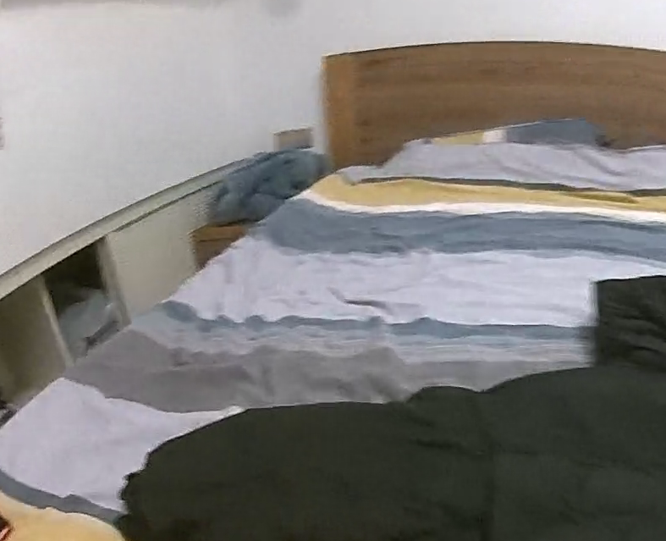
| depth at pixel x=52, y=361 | 1.54 meters |
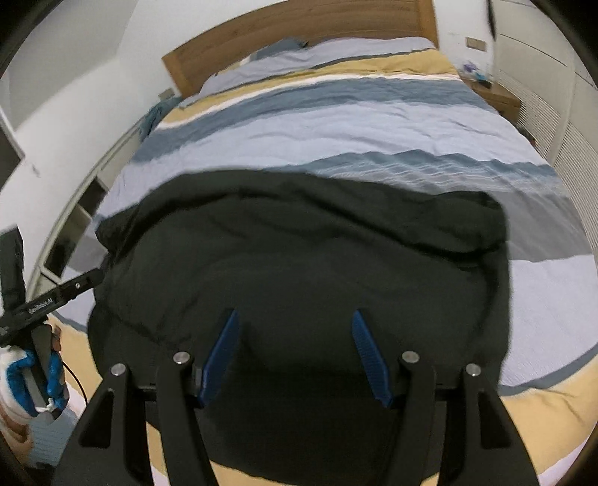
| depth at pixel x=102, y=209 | 0.71 meters |
